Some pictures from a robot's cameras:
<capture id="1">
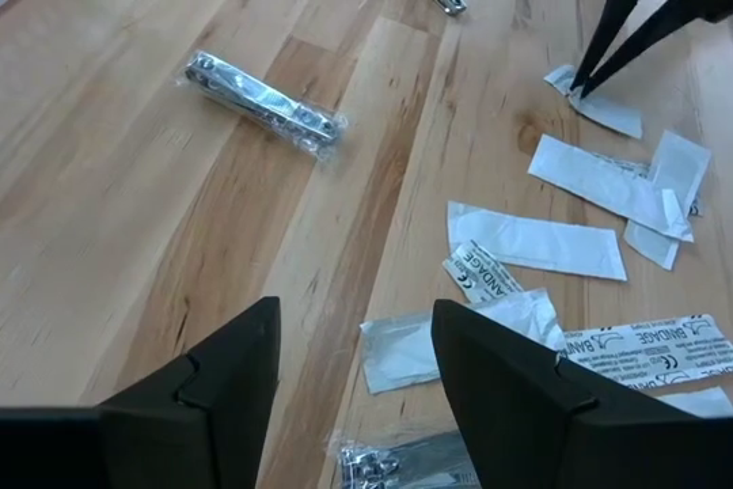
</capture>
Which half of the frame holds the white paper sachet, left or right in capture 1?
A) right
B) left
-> A
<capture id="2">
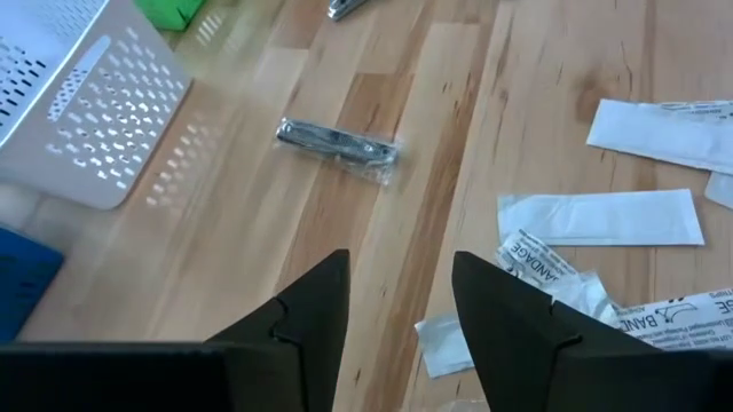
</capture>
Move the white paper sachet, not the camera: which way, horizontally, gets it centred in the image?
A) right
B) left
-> B
